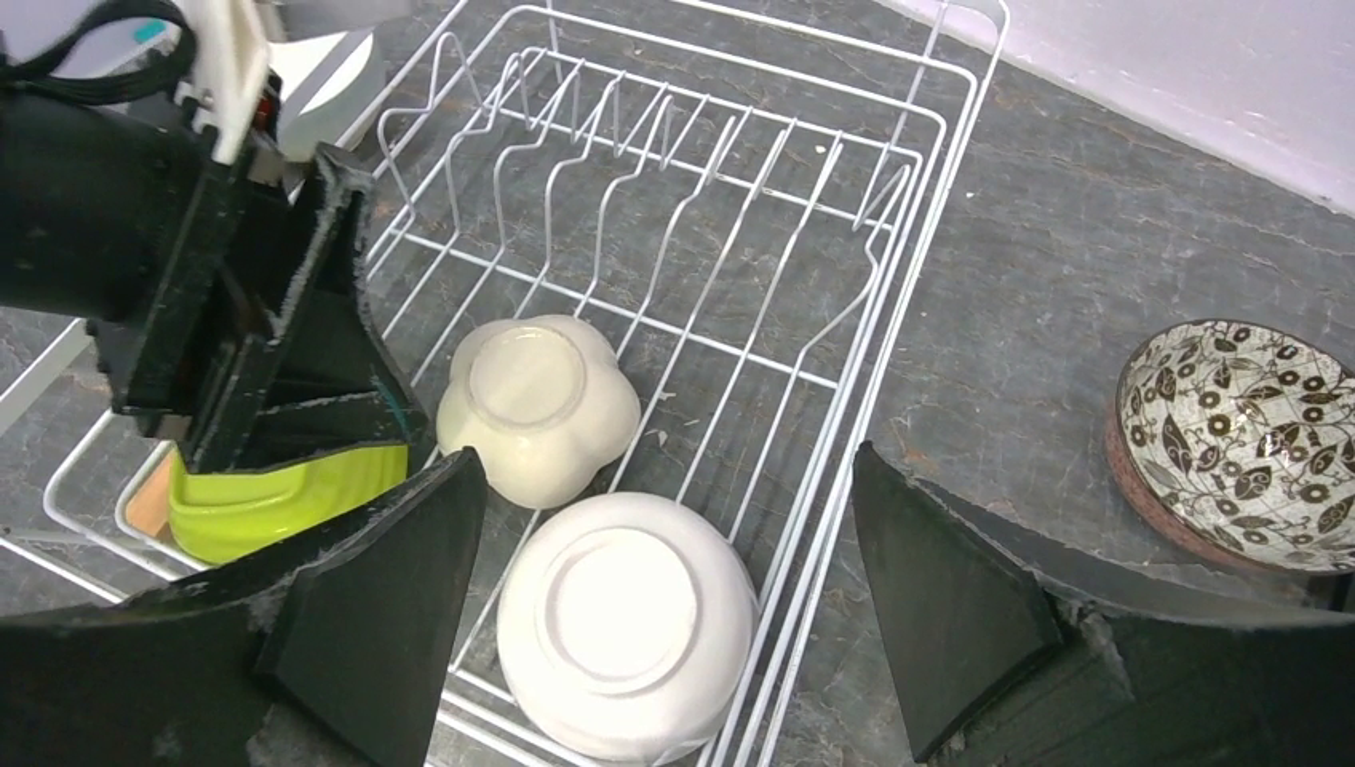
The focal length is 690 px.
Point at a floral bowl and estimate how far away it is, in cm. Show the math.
Position in the image: (1237, 430)
Edges: (1233, 320), (1233, 555)
Size in the image = 555 - 320 = 235 px
Real size ≈ 10.7 cm
Distance from the camera = focal length * real size / size in the image = 690 * 10.7 / 235 = 31.4 cm
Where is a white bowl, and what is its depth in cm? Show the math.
Position in the image: (627, 639)
Edges: (506, 587), (745, 667)
Size in the image = sqrt((745 - 506)^2 + (667 - 587)^2) = 252 px
Real size ≈ 9.6 cm
Distance from the camera = focal length * real size / size in the image = 690 * 9.6 / 252 = 26.3 cm
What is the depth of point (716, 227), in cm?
42.4
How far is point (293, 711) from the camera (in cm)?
7.4
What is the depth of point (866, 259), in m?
0.41
